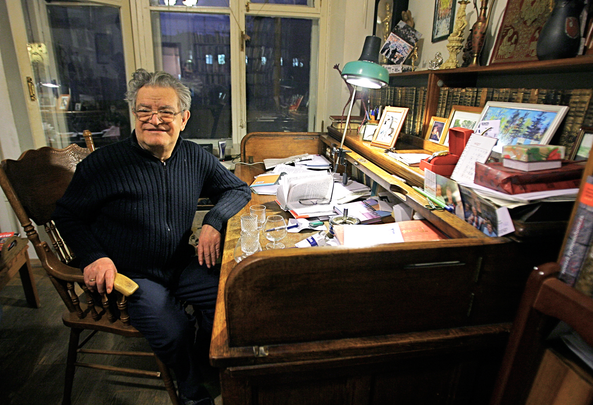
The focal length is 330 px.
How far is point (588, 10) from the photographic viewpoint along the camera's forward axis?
970mm

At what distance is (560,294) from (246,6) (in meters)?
3.11

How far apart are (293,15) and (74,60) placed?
6.27 feet

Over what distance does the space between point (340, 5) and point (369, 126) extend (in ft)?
4.64

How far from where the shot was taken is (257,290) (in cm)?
77

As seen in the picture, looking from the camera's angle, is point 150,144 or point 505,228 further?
point 150,144

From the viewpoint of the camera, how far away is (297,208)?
5.23ft

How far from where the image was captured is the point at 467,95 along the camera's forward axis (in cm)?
139

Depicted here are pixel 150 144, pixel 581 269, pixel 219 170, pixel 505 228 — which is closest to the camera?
pixel 581 269

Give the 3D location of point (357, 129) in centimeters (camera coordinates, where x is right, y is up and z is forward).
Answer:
(44, 52, 238)

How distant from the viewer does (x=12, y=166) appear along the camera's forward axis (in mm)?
1414

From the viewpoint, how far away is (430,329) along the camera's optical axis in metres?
0.90

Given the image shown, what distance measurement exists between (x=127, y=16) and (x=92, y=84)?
64cm

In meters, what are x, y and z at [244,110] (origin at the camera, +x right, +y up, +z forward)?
(-0.50, 0.88, 3.19)

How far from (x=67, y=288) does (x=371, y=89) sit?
2189mm

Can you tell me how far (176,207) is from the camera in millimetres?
1515

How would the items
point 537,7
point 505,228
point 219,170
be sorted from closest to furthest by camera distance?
point 505,228 → point 537,7 → point 219,170

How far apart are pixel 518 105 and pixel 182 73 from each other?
282 cm

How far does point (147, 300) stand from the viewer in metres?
1.34

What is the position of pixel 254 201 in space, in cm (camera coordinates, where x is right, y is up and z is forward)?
(-23, 1, 183)

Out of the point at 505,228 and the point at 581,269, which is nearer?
the point at 581,269

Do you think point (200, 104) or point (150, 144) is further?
point (200, 104)

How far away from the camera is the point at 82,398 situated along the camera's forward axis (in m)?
1.60
